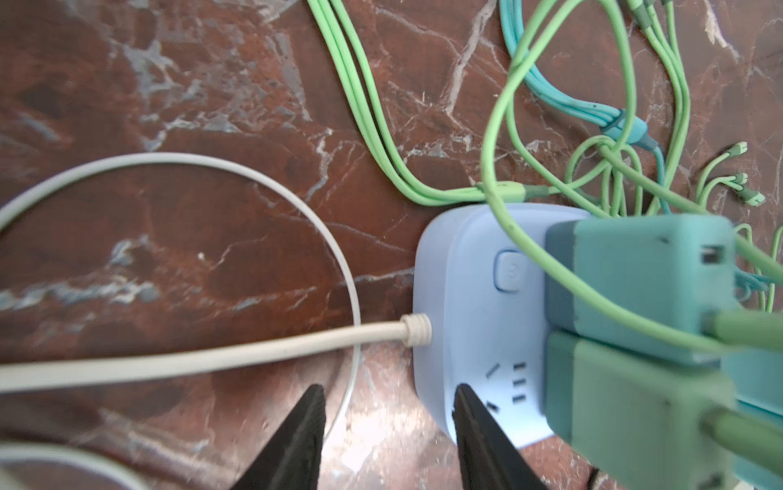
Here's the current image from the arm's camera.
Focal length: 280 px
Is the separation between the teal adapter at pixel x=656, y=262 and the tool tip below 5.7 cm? no
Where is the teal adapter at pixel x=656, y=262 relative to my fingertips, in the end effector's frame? right: 7.9 cm; up: 4.7 cm; forward: 0.8 cm
